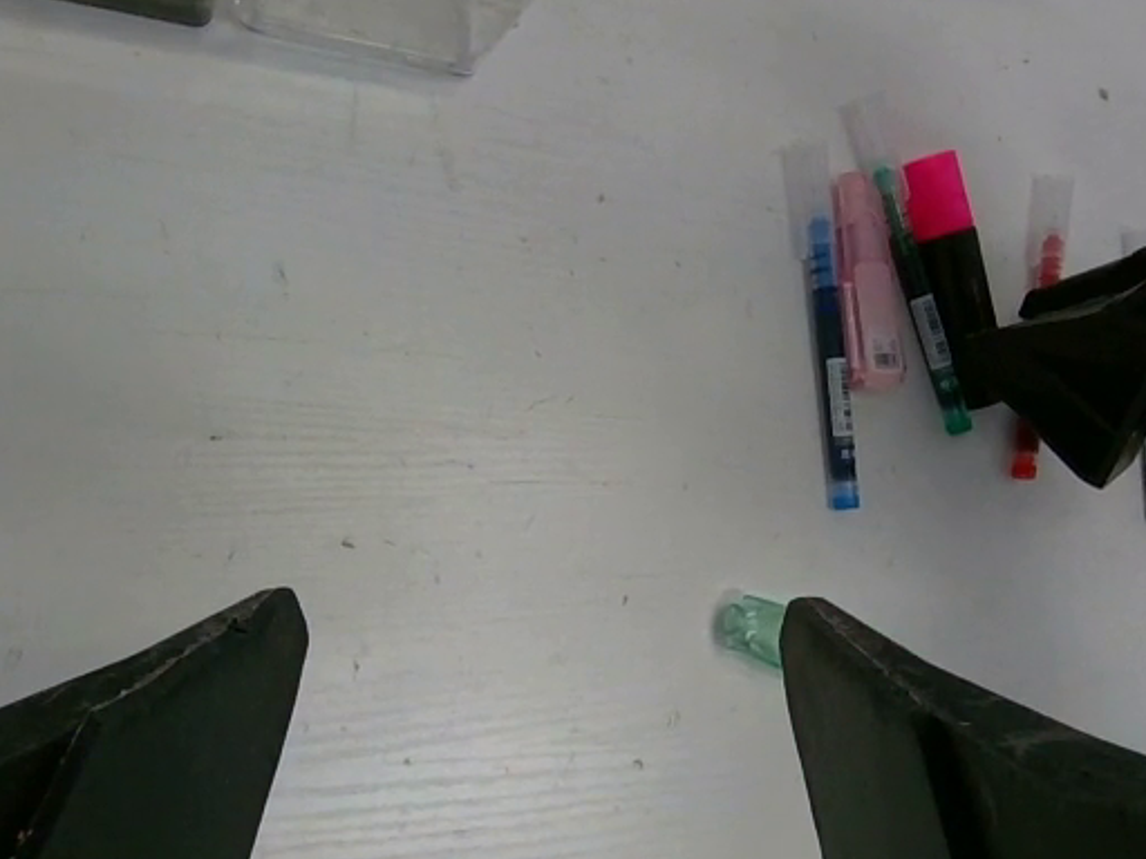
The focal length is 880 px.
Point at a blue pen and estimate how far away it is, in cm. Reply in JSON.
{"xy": [806, 159], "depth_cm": 34.2}
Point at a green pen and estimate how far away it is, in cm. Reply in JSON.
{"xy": [862, 115], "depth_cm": 35.6}
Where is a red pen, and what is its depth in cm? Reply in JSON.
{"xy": [1050, 200], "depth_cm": 40.3}
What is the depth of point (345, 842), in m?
0.256
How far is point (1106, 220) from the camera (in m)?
0.420
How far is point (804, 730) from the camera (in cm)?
13.6
